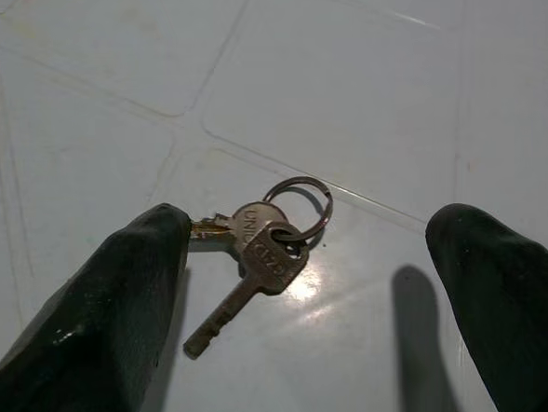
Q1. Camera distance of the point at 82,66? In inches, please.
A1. Approximately 6.3 inches.

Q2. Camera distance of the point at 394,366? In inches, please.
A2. Approximately 4.5 inches.

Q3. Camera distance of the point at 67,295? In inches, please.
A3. Approximately 2.4 inches.

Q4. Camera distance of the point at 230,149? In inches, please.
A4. Approximately 5.7 inches.

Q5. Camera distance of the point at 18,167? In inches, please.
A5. Approximately 5.3 inches.

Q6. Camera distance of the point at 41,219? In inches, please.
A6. Approximately 4.9 inches.

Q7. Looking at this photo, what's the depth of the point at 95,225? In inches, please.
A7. Approximately 5.0 inches.

